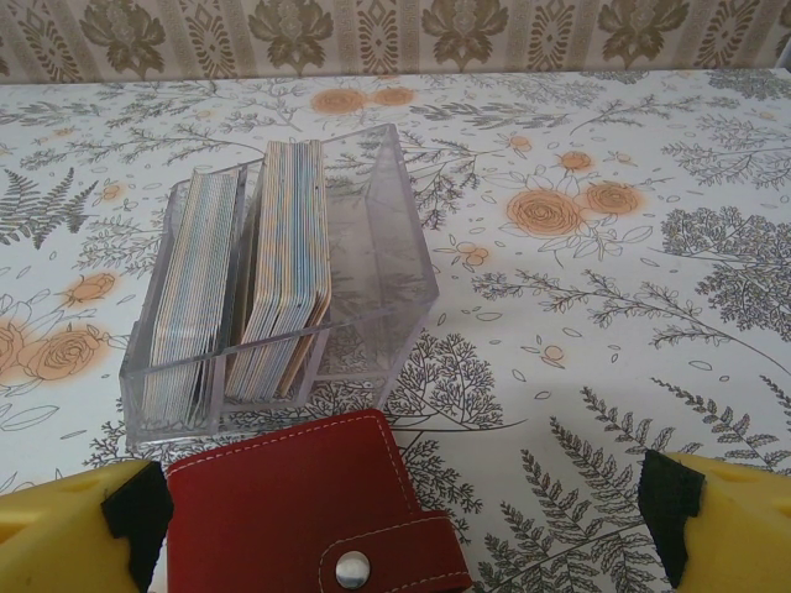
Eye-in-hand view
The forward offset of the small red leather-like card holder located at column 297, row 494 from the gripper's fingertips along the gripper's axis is 40 millimetres.
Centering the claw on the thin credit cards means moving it 34 millimetres to the left and 17 millimetres up.
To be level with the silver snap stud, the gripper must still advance 17 millimetres.
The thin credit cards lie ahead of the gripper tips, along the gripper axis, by 70 millimetres.
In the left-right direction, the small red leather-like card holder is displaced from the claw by 33 millimetres to the left.
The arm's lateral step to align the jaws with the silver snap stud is 14 millimetres to the left.
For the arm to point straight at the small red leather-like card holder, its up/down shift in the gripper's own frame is 48 millimetres down.
